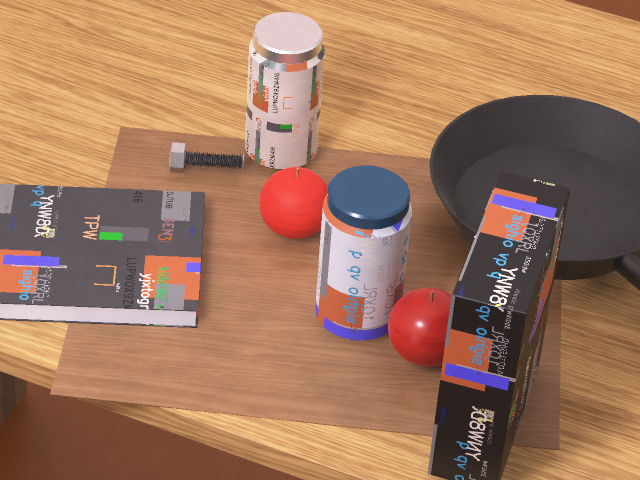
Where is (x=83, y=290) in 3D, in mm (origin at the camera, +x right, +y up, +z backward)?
(-207, -44, -1865)

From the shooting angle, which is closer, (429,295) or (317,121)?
(429,295)

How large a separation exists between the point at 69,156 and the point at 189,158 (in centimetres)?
11.7

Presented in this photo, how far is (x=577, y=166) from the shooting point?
2058mm

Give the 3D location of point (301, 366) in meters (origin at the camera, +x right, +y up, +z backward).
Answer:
(-0.016, -0.109, -1.840)

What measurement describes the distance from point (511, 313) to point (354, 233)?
0.213 m

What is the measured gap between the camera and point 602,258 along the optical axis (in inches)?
74.77

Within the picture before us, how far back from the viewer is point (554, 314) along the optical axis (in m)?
1.907

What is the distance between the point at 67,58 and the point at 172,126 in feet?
0.492

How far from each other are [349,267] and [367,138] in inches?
11.85

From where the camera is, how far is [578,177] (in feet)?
6.713

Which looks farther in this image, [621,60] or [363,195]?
[621,60]

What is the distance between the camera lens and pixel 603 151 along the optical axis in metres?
2.067

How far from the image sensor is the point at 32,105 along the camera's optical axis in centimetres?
208.8

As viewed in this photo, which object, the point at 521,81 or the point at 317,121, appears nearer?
the point at 317,121

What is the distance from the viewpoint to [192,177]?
201.9cm

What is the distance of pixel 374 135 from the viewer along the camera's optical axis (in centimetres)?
208.4

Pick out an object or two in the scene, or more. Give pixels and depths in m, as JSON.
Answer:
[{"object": "jar", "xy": [284, 90], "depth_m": 1.964}, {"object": "bolt", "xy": [200, 159], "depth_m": 2.014}]
